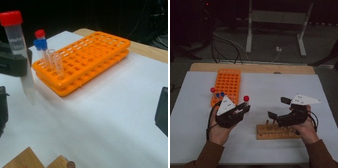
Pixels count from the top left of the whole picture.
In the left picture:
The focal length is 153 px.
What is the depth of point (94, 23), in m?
1.590
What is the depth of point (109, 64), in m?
0.381
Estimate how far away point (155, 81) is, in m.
0.336
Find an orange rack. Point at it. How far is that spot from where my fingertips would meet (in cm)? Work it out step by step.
Where the fingertips would meet: at (77, 92), depth: about 11.2 cm
Orange rack: at (85, 59), depth: about 35.9 cm
Forward = object depth - fingertip depth = 35.9 - 11.2 = 24.7 cm
Right of the fingertips: about 3.7 cm
Down from the fingertips: about -6.3 cm
Total distance = sqrt(forward^2 + right^2 + down^2) = sqrt(24.7^2 + 3.7^2 + (-6.3)^2) = 25.8 cm
